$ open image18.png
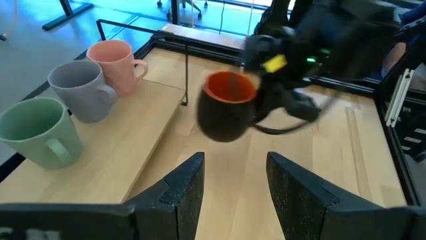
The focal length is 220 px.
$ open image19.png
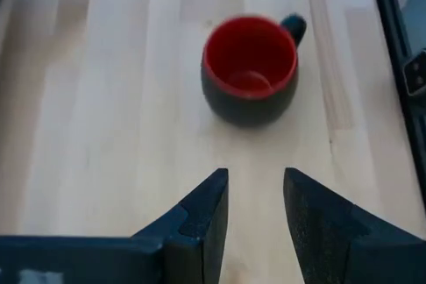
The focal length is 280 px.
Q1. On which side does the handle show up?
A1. right

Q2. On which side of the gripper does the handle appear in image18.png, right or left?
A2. left

